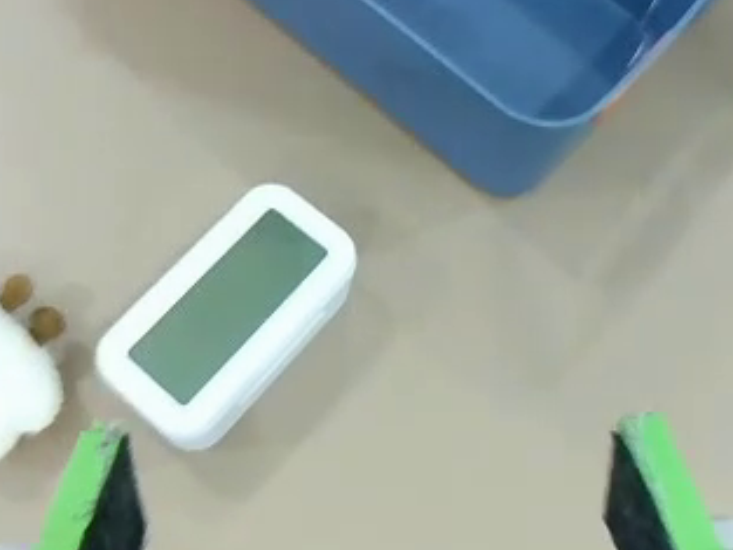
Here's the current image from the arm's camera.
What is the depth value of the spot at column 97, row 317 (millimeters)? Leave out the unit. 453
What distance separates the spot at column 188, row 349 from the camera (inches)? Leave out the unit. 15.9
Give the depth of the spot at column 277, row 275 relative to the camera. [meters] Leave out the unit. 0.423
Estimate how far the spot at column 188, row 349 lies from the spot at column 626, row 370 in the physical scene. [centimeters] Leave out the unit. 24.4
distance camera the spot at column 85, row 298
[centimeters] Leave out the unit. 45.7
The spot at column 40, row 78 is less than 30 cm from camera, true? no
